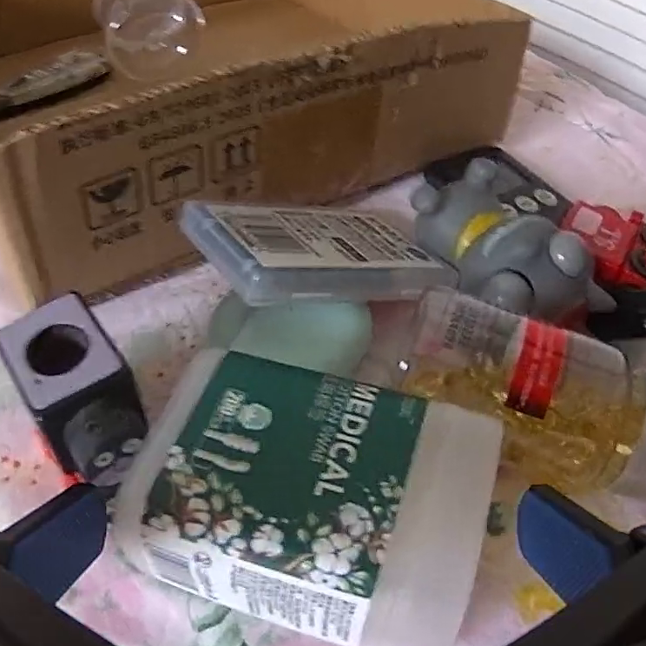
1. If the grey toy animal were pushed directly toward the centre of the photo, which way would it move in the image, left or right?
left
2. Trimming the image upward from its lower edge, which of the red toy train or the dark cube located at (68,380) is the last to be trimmed off?
the red toy train
3. Suppose a depth-based mist overlay is applied to the picture. Which of the white medical cotton-swab bottle located at (313,476) or the red toy train would be hidden less by the mist?
the white medical cotton-swab bottle
4. If the frame were rotated by two half-turns, where would the red toy train sit relative to the dark cube located at (68,380), left or right?
right
5. Dragging a cursor across the photo from the left edge to the right edge, which would it pass first, the dark cube located at (68,380) or the grey toy animal?
the dark cube
